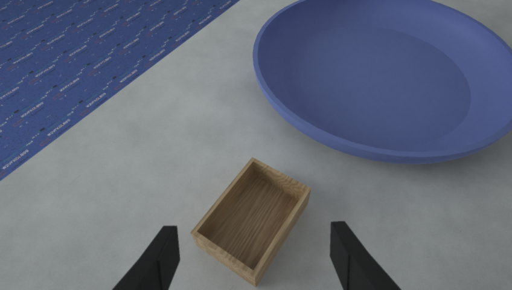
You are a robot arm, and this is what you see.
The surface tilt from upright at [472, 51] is 52 deg.
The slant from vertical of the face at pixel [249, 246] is 90 deg.
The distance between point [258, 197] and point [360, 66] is 18 cm.
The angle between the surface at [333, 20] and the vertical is 64 deg.
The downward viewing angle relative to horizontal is 52 deg.
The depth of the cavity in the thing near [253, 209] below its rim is 2 cm.
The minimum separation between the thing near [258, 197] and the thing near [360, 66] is 4 cm.
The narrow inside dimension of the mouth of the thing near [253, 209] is 4 cm.
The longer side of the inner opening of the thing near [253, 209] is 6 cm.
